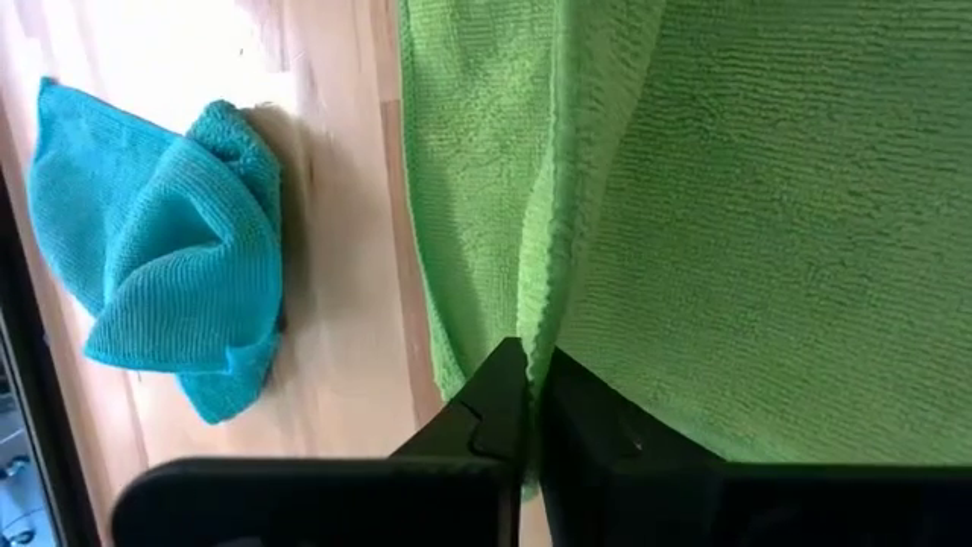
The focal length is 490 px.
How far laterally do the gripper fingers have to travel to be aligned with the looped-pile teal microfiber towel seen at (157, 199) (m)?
0.157 m to the left
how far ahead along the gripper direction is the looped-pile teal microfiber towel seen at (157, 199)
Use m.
0.116 m
